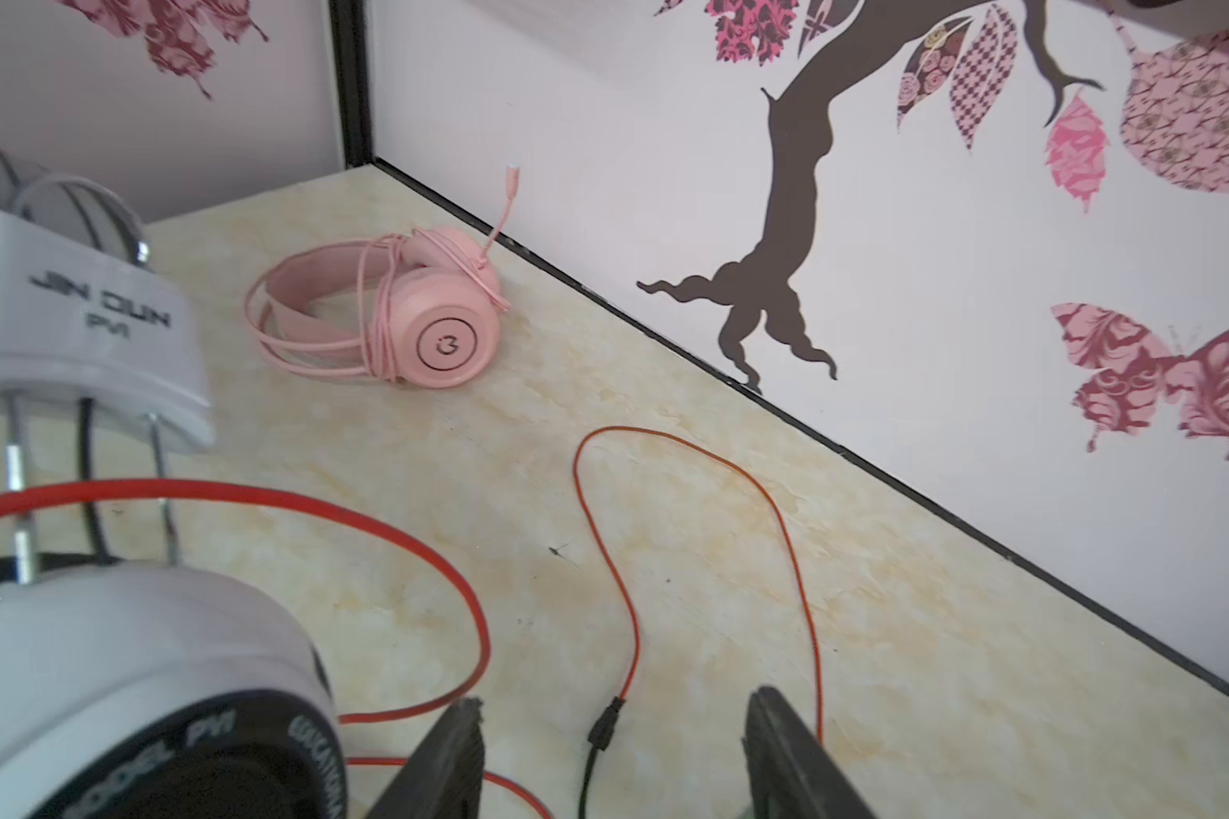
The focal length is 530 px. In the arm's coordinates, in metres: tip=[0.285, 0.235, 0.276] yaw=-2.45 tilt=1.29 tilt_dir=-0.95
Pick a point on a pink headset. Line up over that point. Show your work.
Pink headset: at (426, 339)
Going straight down, the gripper lands: below the picture
Error right in the picture ≈ -0.111 m
Error up in the picture ≈ 0.337 m
Picture right, in the arm's axes = (cos(yaw), sin(yaw)) = (cos(-2.45), sin(-2.45)) = (-0.770, -0.638)
Picture up, in the arm's axes = (-sin(yaw), cos(yaw)) = (0.638, -0.770)
Move = error right · picture right + error up · picture up = -0.111 · (-0.770, -0.638) + 0.337 · (0.638, -0.770) = (0.300, -0.189) m
Target = tip + move = (0.285, 0.235) + (0.300, -0.189) = (0.585, 0.046) m
Length of the move = √(0.300² + (-0.189)²) = 0.355 m
Lined up to begin with (within 0.02 m)? 0.355 ≥ 0.02, so no
